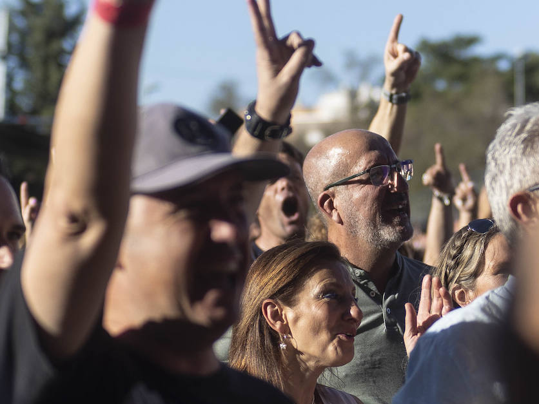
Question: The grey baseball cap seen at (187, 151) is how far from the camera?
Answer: 63 in

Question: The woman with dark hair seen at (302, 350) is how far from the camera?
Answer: 92 in

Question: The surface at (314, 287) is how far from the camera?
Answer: 93 in

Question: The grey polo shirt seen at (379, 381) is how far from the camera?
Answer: 103 in

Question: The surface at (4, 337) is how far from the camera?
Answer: 58 in

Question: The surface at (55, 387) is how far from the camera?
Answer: 59 in

